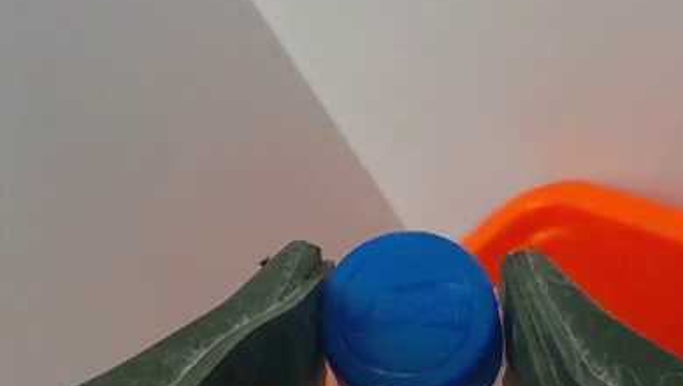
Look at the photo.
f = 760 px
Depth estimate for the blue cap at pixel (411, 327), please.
It's 11.4 centimeters away.

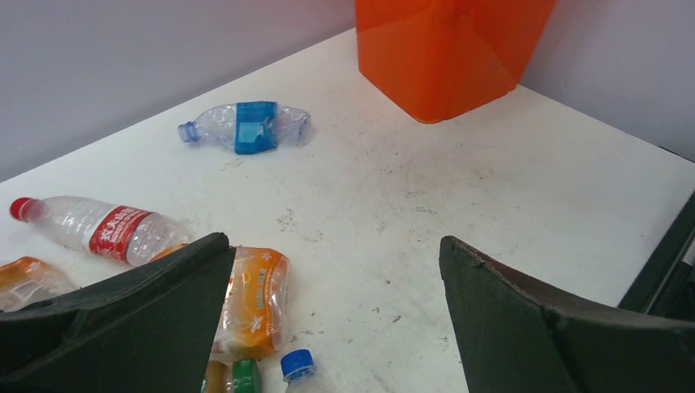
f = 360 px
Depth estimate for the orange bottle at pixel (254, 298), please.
It's 33.7 centimeters away.

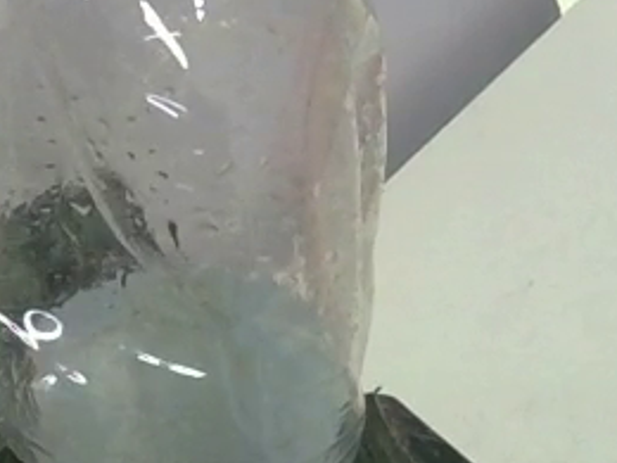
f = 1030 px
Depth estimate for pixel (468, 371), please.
It's 62.6 centimeters away.

